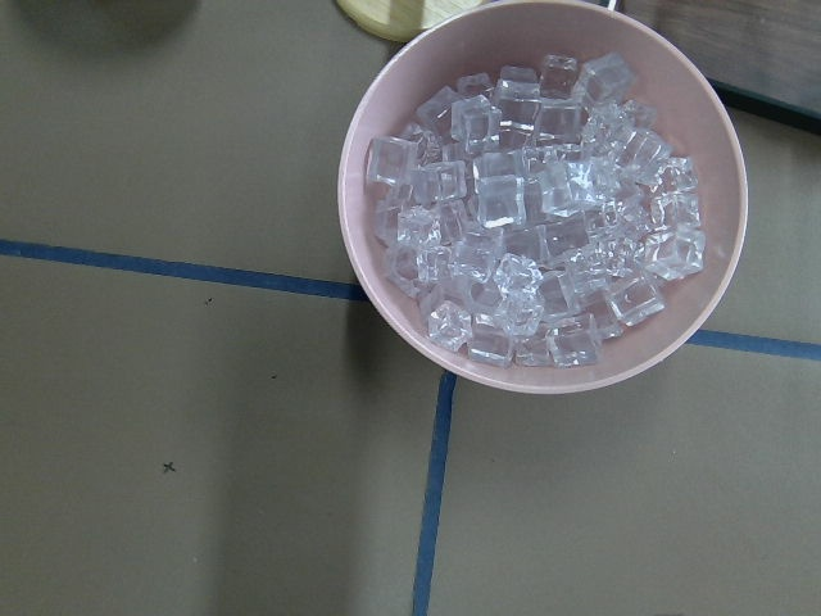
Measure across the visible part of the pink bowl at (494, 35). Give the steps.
True size ≈ 20.5 cm
Edges: (339, 196), (745, 196)
Size in pixels = 745 − 339 = 406 px
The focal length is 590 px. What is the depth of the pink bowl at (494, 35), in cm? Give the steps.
Distance = focal length × true size / size in pixels = 590 × 20.5 / 406 = 29.8 cm
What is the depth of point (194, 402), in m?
0.375
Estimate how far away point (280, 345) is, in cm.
37.9
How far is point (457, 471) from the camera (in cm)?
37.0
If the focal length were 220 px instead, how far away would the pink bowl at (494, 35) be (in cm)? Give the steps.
Distance = focal length × true size / size in pixels = 220 × 20.5 / 406 = 11.1 cm
